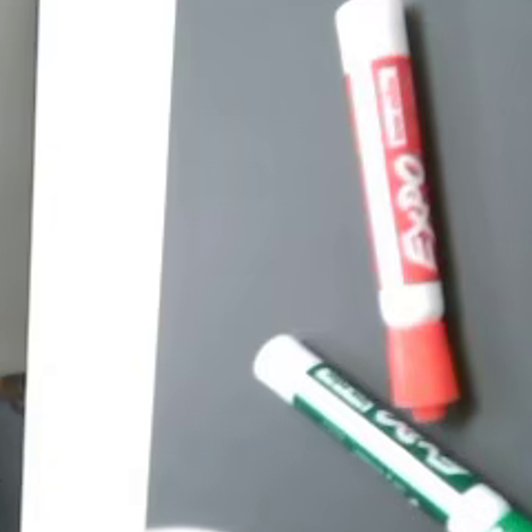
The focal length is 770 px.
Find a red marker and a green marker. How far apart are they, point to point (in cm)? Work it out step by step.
Red marker: at (373, 45), depth ≈ 22.5 cm
Green marker: at (437, 486), depth ≈ 22.4 cm
Offset across the image ≈ 13.0 cm
Depth offset = 22.5 − 22.4 = 0.1 cm
Straight-line distance = √(offset across the image² + depth offset²) = √(13.0² + 0.1²) = 13.0 cm
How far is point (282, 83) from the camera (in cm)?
27.6
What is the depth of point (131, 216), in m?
0.362
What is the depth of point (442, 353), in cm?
22.8
